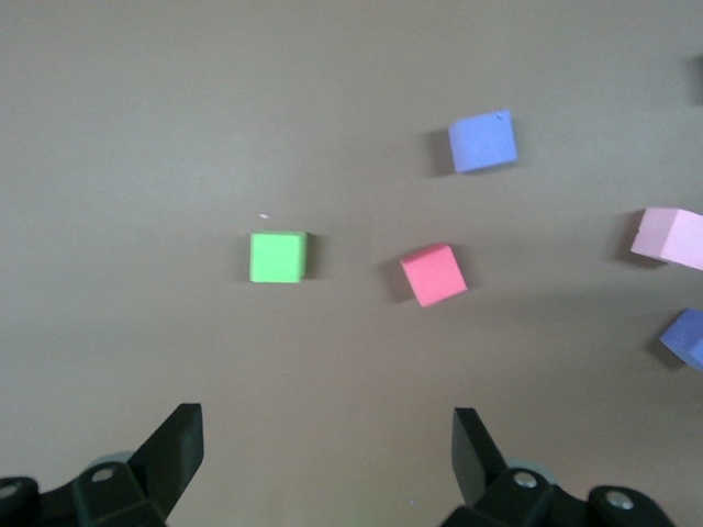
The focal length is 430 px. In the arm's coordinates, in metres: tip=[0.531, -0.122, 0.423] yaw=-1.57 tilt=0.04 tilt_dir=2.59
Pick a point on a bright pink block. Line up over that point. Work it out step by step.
Bright pink block: at (435, 279)
Spot straight below the gripper: (354, 275)
Offset right in the picture ~ 0.102 m
Offset up in the picture ~ 0.002 m
Picture right, in the arm's axes = (cos(yaw), sin(yaw)) = (cos(-1.57), sin(-1.57)) = (0.001, -1.000)
Picture up, in the arm's axes = (-sin(yaw), cos(yaw)) = (1.000, 0.001)
Move = offset right * picture right + offset up * picture up = 0.102 * (0.001, -1.000) + 0.002 * (1.000, 0.001) = (0.002, -0.102) m
Goal = tip + move = (0.531, -0.122) + (0.002, -0.102) = (0.533, -0.224) m
Distance to move = sqrt(0.002**2 + (-0.102)**2) = 0.102 m
Lined up before moving (within 0.02 m)? 0.102 >= 0.02, so no
